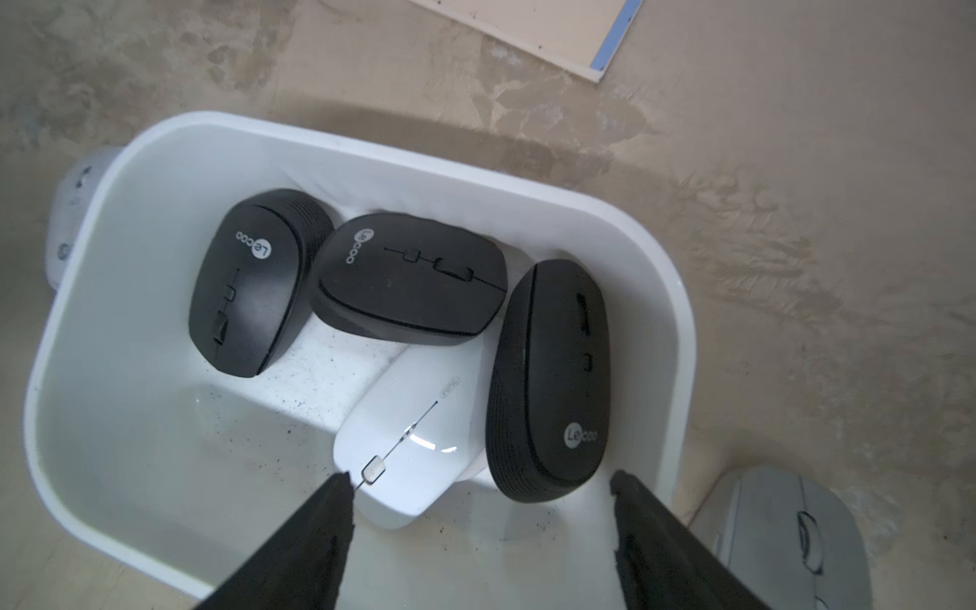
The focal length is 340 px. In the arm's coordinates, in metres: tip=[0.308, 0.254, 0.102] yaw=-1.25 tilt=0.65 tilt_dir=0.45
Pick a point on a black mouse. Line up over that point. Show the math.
Black mouse: at (412, 279)
Where the gripper would land: (495, 457)
Offset right in the image ≈ -0.036 m
Offset up in the image ≈ 0.069 m
Image right, in the arm's axes = (cos(yaw), sin(yaw)) = (cos(-1.25), sin(-1.25)) = (0.315, -0.949)
Image up, in the arm's axes = (-sin(yaw), cos(yaw)) = (0.949, 0.315)
Move = offset right * image right + offset up * image up = -0.036 * (0.315, -0.949) + 0.069 * (0.949, 0.315) = (0.054, 0.056) m
Goal = tip + move = (0.308, 0.254) + (0.054, 0.056) = (0.362, 0.310) m
Length of the move = sqrt(0.054^2 + 0.056^2) = 0.078 m
Lined up before the move (within 0.02 m)? 0.078 >= 0.02, so no
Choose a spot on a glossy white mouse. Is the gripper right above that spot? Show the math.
Glossy white mouse: at (417, 448)
Where the gripper would land: (495, 457)
Offset right in the image ≈ -0.037 m
Offset up in the image ≈ -0.001 m
Image right, in the arm's axes = (cos(yaw), sin(yaw)) = (cos(-1.25), sin(-1.25)) = (0.315, -0.949)
Image up, in the arm's axes = (-sin(yaw), cos(yaw)) = (0.949, 0.315)
Move = offset right * image right + offset up * image up = -0.037 * (0.315, -0.949) + (-0.001) * (0.949, 0.315) = (-0.013, 0.035) m
Goal = tip + move = (0.308, 0.254) + (-0.013, 0.035) = (0.295, 0.289) m
Length of the move = sqrt((-0.013)^2 + 0.035^2) = 0.037 m
Lined up (within 0.02 m)? 0.037 >= 0.02, so no
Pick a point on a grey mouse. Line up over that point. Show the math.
Grey mouse: at (792, 539)
Where the gripper would land: (495, 457)
Offset right in the image ≈ 0.120 m
Offset up in the image ≈ -0.029 m
Image right, in the arm's axes = (cos(yaw), sin(yaw)) = (cos(-1.25), sin(-1.25)) = (0.315, -0.949)
Image up, in the arm's axes = (-sin(yaw), cos(yaw)) = (0.949, 0.315)
Move = offset right * image right + offset up * image up = 0.120 * (0.315, -0.949) + (-0.029) * (0.949, 0.315) = (0.010, -0.123) m
Goal = tip + move = (0.308, 0.254) + (0.010, -0.123) = (0.318, 0.131) m
Length of the move = sqrt(0.010^2 + (-0.123)^2) = 0.123 m
Lined up before the move (within 0.02 m)? 0.123 >= 0.02, so no
